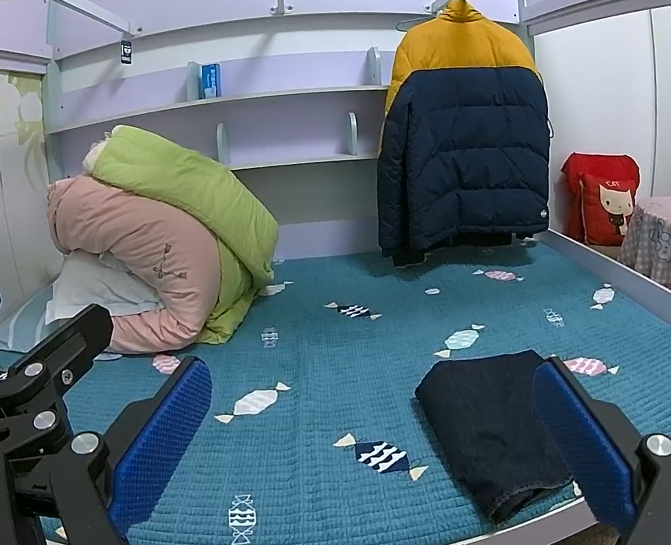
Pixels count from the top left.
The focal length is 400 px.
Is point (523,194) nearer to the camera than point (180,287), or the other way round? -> Of the two, point (180,287) and point (523,194), the one nearest the camera is point (180,287).
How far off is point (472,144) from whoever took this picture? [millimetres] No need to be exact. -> From the look of it, point (472,144) is 1162 mm from the camera.
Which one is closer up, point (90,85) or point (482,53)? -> Between point (90,85) and point (482,53), the one that comes first in depth is point (482,53).
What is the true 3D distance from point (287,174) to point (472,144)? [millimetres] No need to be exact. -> The distance separating point (287,174) and point (472,144) is roughly 693 mm.
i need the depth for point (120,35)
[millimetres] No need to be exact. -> The distance between the lens and point (120,35) is 1206 mm.
